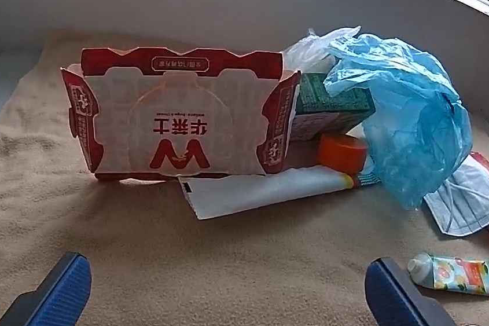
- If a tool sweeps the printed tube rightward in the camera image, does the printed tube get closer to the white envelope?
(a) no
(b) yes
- (a)
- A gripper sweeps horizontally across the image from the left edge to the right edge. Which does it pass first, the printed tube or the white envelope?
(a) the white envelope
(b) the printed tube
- (a)
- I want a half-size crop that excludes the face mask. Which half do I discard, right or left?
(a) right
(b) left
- (a)
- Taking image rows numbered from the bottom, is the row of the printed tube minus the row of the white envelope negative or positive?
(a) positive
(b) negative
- (b)
